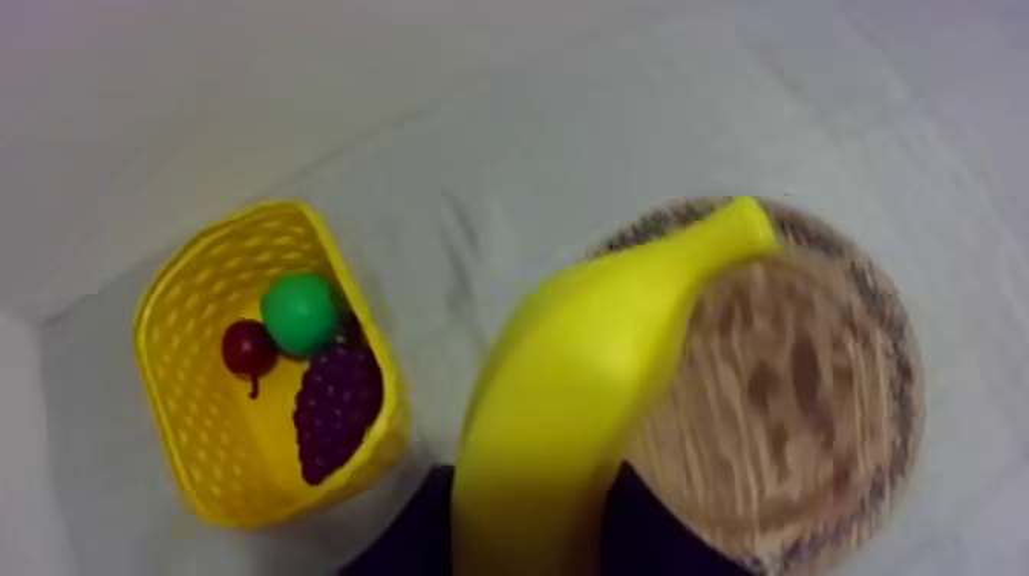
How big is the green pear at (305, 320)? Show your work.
Physical size ≈ 6.5 cm
Endpoints: (283, 276), (319, 348)
Size in the image = √((319 − 283)² + (348 − 276)²) = 80 px
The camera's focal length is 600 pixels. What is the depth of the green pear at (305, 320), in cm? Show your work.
Depth = focal length × physical size / size in the image = 600 × 6.5 / 80 = 48.8 cm
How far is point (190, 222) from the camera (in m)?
0.554
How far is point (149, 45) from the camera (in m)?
0.371
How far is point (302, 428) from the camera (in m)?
0.420
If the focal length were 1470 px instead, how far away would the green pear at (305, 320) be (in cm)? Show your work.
Depth = focal length × physical size / size in the image = 1470 × 6.5 / 80 = 119.4 cm
